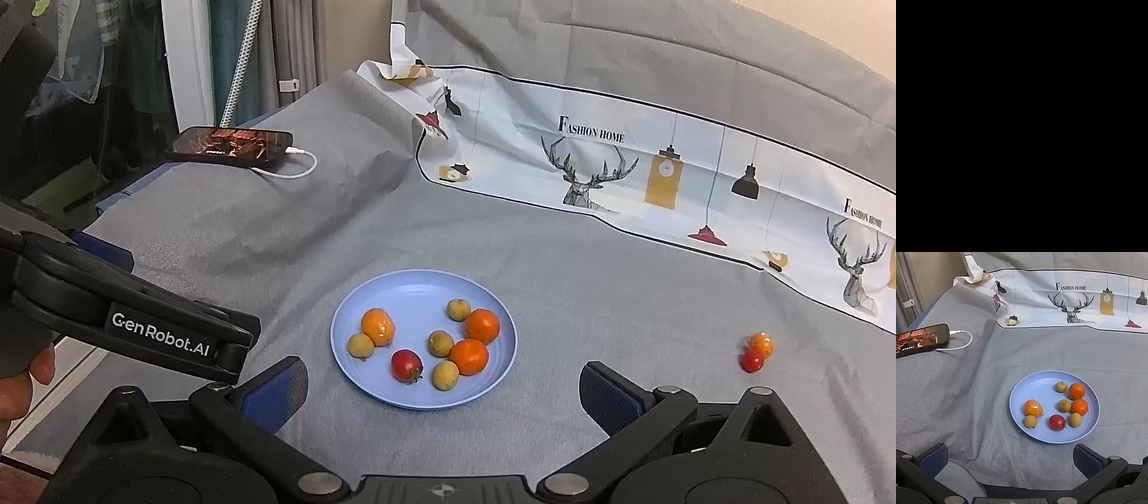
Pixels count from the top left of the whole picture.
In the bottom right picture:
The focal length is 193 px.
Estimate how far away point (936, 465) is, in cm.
11.8
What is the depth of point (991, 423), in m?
0.389
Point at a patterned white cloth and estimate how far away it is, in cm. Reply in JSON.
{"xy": [1108, 301], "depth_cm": 62.6}
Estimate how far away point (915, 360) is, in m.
0.310
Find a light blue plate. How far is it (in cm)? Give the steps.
Pixel: (1033, 383)
Endpoints: (1008, 407), (1100, 407)
Size in pixels = 1100 − 1008 = 92 px
Actual size ≈ 19.4 cm
Depth = focal length × actual size ÷ size in pixels = 193 × 19.4 ÷ 92 = 40.7 cm
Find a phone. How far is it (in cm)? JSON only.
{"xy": [912, 342], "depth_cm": 32.7}
